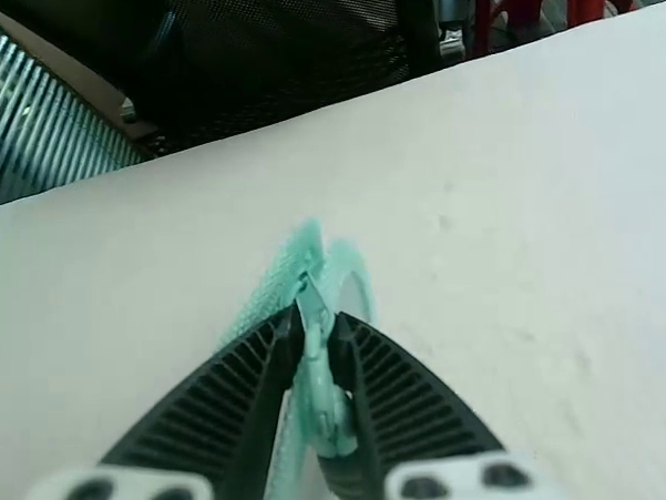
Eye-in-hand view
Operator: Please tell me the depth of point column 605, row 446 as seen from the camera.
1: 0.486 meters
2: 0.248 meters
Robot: 2
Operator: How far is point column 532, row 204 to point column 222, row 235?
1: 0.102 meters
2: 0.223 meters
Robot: 2
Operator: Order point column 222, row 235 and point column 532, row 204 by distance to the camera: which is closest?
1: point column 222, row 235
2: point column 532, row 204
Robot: 2
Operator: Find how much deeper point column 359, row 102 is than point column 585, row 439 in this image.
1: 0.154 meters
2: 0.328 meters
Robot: 1
